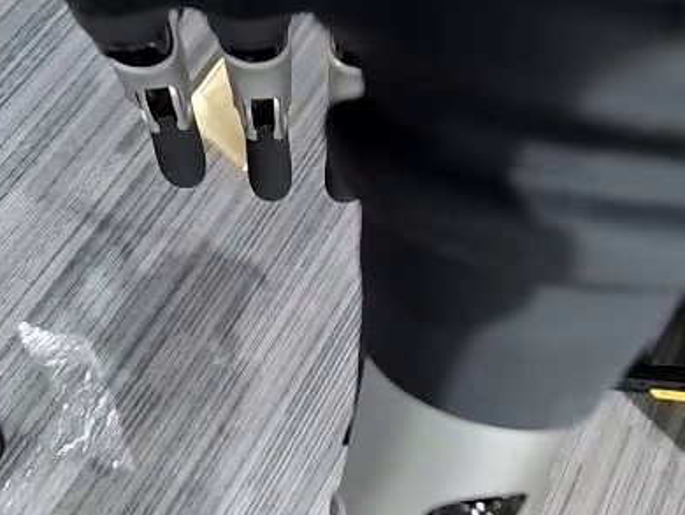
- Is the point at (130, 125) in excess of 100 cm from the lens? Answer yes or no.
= no
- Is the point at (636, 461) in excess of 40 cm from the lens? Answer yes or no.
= yes
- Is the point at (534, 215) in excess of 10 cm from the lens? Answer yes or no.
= no
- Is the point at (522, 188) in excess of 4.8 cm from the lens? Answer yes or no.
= yes
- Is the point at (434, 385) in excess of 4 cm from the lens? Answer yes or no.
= yes
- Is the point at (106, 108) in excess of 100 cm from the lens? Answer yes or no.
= no
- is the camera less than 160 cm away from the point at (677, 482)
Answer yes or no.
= yes
